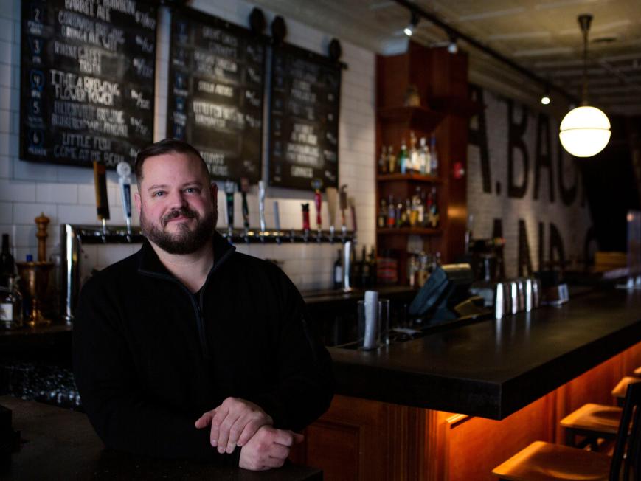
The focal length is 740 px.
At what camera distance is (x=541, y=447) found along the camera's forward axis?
2.91m

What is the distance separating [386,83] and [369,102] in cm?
23

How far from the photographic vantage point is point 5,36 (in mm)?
3715

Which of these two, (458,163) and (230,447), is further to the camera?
(458,163)

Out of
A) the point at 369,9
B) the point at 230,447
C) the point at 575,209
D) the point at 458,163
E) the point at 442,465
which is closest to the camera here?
the point at 230,447

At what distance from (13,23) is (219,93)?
1.47m

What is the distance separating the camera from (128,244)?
14.2 ft

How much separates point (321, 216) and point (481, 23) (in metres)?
2.17

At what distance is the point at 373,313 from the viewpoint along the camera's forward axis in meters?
2.97

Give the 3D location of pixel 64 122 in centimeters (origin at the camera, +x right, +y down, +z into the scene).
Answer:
(-134, -62, 391)

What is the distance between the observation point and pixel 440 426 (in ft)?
8.68

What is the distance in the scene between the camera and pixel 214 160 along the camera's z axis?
4865 mm

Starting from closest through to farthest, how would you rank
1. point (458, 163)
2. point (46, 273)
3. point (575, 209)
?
point (46, 273) < point (458, 163) < point (575, 209)

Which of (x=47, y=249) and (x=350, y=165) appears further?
(x=350, y=165)

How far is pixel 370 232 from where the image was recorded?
252 inches

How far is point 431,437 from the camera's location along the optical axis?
2595 mm

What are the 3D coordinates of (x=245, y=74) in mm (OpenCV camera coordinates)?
(-520, -1149, 5124)

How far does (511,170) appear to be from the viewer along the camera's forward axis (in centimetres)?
912

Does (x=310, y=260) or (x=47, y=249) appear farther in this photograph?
(x=310, y=260)

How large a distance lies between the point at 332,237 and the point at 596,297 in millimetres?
2038

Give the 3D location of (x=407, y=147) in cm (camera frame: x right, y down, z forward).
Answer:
(76, -81, 644)

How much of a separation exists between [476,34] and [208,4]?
268cm

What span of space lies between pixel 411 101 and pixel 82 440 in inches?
193
